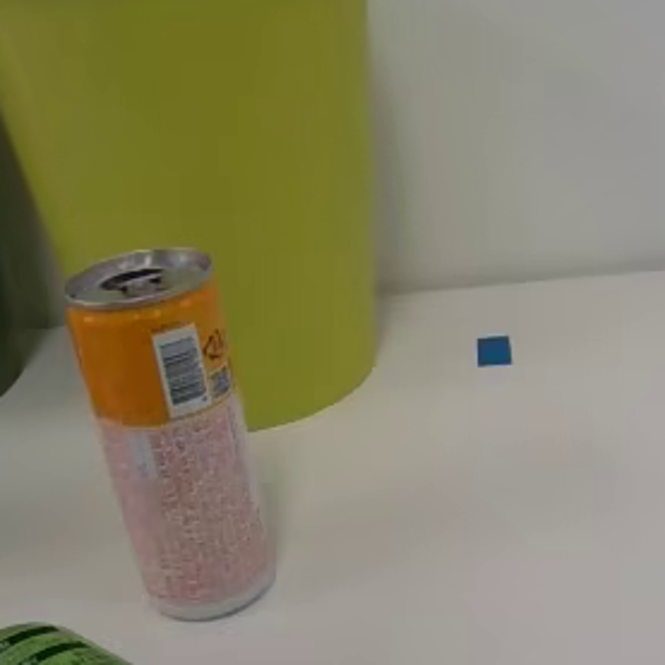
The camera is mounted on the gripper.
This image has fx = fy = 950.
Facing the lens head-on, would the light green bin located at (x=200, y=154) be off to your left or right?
right
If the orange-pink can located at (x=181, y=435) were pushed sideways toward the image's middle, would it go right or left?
right
